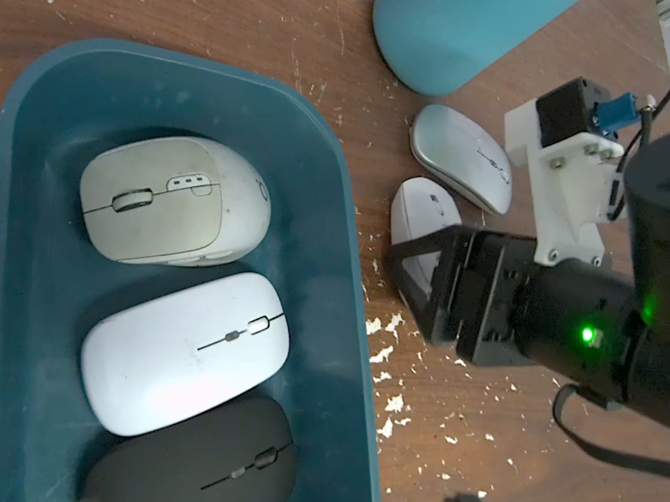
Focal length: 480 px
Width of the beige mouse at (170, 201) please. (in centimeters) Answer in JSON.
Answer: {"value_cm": 5.9}
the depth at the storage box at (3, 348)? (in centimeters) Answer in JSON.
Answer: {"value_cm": 16.4}
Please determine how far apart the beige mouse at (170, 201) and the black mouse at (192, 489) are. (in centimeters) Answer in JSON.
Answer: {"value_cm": 12.5}
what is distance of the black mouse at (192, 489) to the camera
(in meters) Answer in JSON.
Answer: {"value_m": 0.218}
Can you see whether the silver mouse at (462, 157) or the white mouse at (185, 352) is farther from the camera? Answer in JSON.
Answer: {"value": "silver mouse"}
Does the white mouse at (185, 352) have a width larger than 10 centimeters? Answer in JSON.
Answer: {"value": false}
